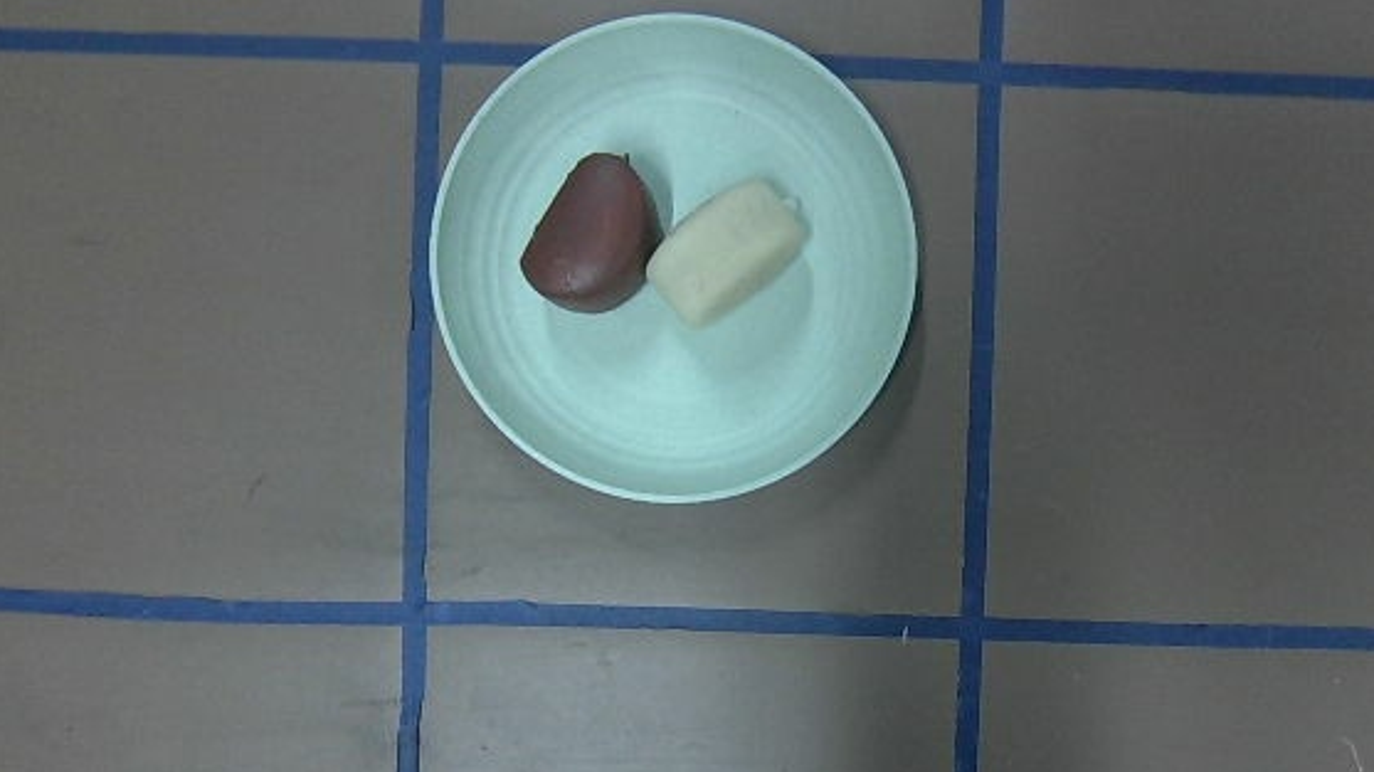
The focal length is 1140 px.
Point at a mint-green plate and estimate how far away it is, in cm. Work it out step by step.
Location: (652, 408)
Edge pixels: (674, 16), (674, 501)
Size in the image = 501 - 16 = 485 px
Real size ≈ 19.9 cm
Depth = focal length * real size / size in the image = 1140 * 19.9 / 485 = 46.8 cm
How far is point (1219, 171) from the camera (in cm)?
49.6
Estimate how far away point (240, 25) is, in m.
0.488
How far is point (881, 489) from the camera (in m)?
0.496
